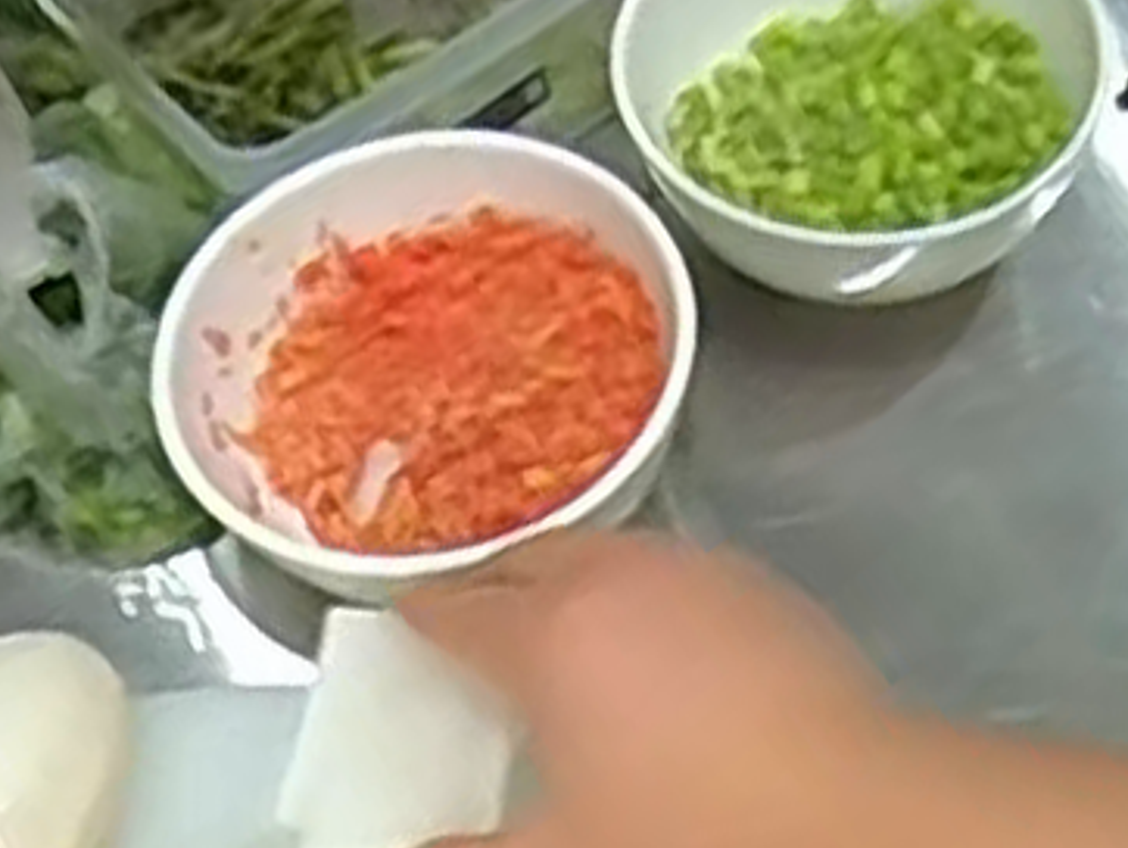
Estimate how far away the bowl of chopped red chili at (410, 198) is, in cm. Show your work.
Edge pixels: (150, 358), (697, 358)
Real size ~ 14.6 cm
Size in pixels = 697 - 150 = 547 px
Focal length ~ 2100 px
Distance from the camera = focal length * real size / size in pixels = 2100 * 14.6 / 547 = 56.1 cm
